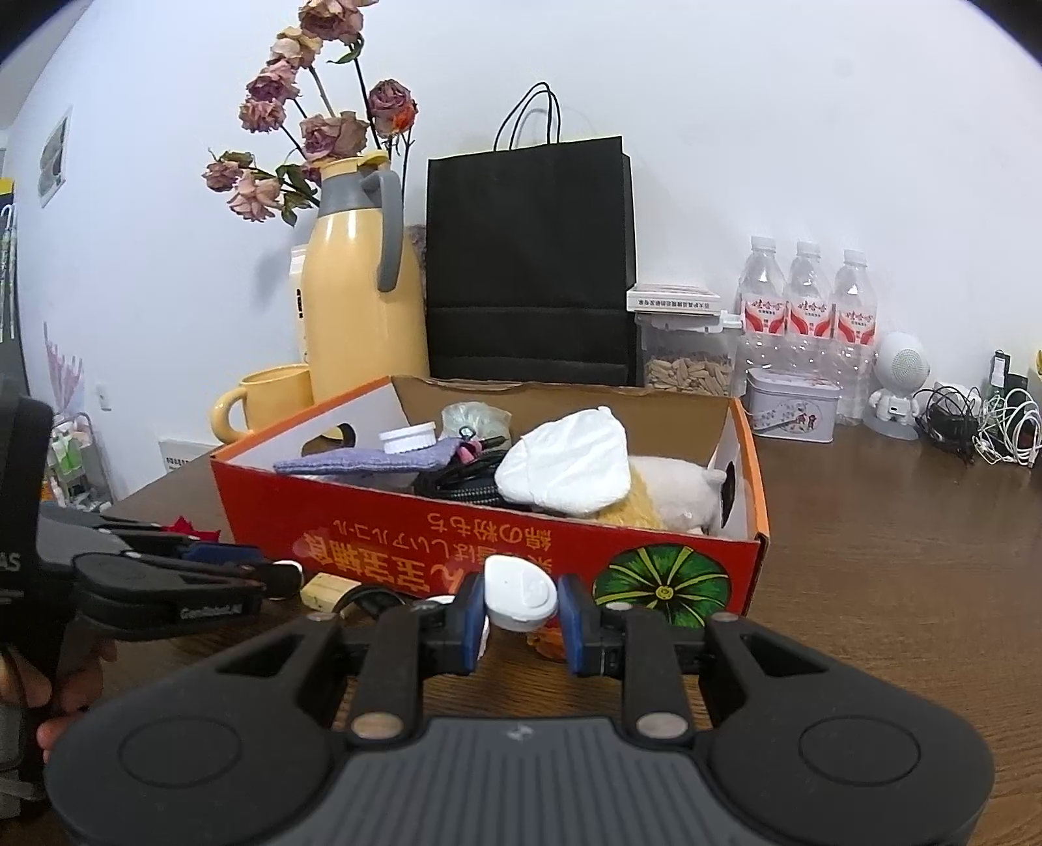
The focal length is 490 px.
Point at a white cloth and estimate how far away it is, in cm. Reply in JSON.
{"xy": [570, 465], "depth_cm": 25.2}
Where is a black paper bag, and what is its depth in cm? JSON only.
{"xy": [529, 230], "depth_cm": 51.0}
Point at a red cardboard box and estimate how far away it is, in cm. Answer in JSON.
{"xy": [414, 545], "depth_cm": 23.0}
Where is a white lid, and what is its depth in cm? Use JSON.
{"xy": [783, 383], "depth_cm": 45.9}
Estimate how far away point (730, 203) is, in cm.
51.2
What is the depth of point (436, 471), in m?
0.262
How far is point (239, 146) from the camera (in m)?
0.677
